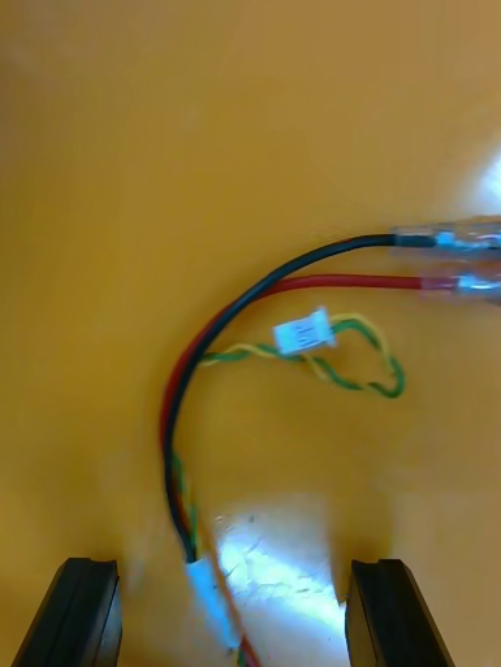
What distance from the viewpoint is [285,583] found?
0.345 ft

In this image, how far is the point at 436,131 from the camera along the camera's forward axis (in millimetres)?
79

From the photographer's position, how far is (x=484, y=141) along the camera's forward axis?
79 millimetres

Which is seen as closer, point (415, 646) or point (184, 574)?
point (415, 646)

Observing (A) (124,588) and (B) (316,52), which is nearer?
(B) (316,52)

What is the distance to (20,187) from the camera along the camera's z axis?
0.263 feet

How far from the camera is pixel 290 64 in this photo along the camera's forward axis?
0.07m

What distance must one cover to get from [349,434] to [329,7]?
7.0cm

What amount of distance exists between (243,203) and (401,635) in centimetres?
7.4

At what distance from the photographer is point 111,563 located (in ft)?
0.33

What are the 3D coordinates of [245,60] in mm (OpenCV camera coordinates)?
(-1, -41, 75)

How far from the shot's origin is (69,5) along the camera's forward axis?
0.237 ft

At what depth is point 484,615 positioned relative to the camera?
0.360ft

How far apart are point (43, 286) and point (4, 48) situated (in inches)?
1.43

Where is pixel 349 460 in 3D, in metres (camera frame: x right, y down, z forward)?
(0.018, 0.024, 0.096)

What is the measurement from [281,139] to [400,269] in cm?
2.8

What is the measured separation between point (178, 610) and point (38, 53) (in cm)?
10.6

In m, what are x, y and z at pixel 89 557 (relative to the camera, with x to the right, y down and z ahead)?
(-0.032, 0.045, 0.103)

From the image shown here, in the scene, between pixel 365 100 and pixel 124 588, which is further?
pixel 124 588

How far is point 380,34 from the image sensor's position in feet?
0.24

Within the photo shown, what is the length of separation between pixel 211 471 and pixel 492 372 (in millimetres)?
54
